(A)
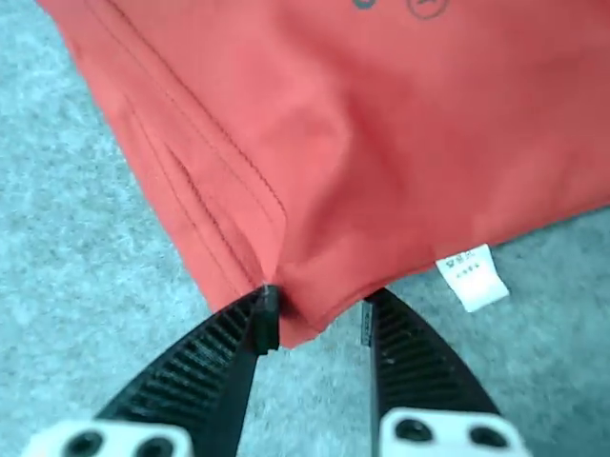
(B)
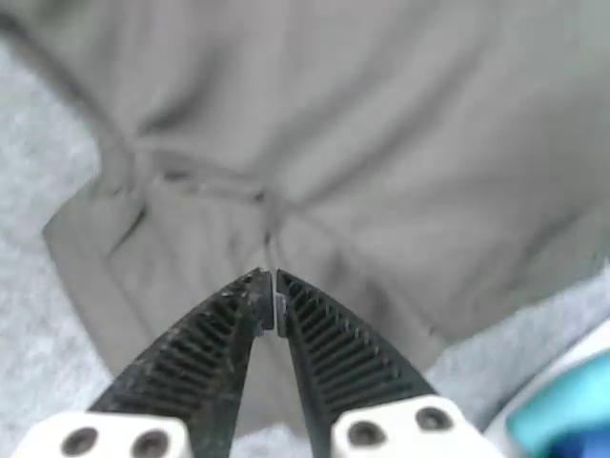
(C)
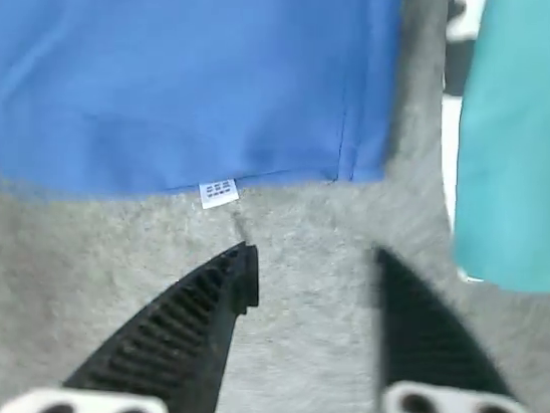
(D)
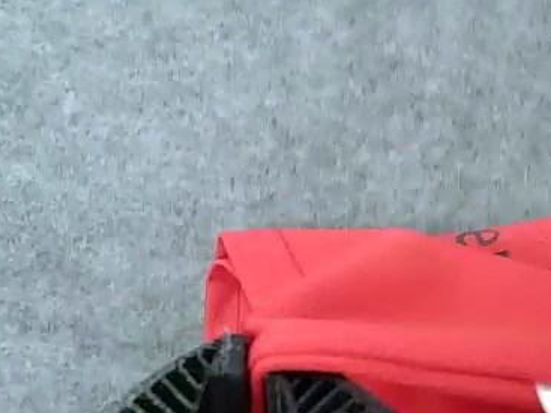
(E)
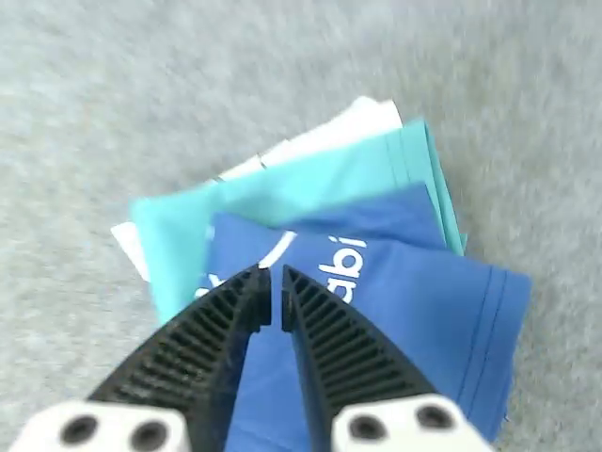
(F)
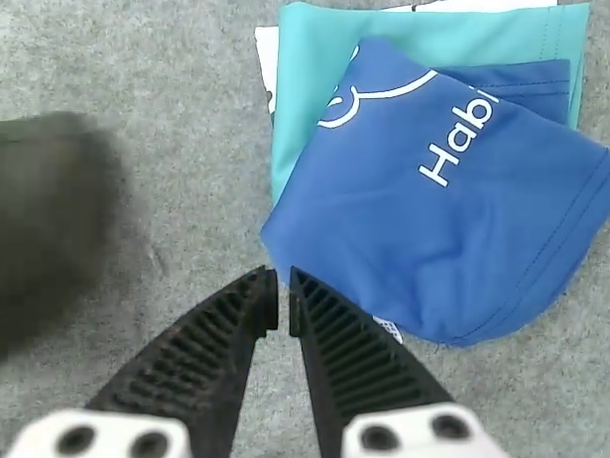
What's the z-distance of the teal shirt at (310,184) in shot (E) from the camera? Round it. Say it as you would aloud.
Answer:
twenty-two centimetres
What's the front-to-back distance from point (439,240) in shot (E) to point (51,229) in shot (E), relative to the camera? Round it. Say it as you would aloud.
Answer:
five centimetres
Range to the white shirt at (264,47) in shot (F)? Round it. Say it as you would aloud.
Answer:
twenty-six centimetres
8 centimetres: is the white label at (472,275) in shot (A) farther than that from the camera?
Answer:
yes
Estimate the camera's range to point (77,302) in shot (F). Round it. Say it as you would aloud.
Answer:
twenty-nine centimetres
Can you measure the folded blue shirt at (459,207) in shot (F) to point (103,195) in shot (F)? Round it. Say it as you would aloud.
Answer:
twenty-one centimetres
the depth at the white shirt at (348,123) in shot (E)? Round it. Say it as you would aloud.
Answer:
twenty-four centimetres
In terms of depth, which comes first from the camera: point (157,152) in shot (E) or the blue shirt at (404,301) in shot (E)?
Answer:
the blue shirt at (404,301) in shot (E)
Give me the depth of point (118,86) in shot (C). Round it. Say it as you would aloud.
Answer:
eighteen centimetres
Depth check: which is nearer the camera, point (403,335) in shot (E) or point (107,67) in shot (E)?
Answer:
point (403,335) in shot (E)
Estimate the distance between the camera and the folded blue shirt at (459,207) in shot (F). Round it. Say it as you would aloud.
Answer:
twenty-four centimetres
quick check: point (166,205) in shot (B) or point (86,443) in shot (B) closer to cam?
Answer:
point (86,443) in shot (B)
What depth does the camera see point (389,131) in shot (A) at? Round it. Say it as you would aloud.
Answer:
thirteen centimetres
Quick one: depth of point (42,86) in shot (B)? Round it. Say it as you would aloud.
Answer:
fourteen centimetres
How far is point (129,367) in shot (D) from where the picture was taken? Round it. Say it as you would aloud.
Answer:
twenty-two centimetres
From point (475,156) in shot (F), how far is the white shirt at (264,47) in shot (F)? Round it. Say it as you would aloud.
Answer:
thirteen centimetres
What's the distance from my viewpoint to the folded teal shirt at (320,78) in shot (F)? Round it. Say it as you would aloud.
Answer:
twenty-five centimetres
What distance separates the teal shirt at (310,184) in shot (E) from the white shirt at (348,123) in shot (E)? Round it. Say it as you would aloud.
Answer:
five centimetres
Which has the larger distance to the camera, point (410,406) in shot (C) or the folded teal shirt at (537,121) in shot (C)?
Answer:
the folded teal shirt at (537,121) in shot (C)
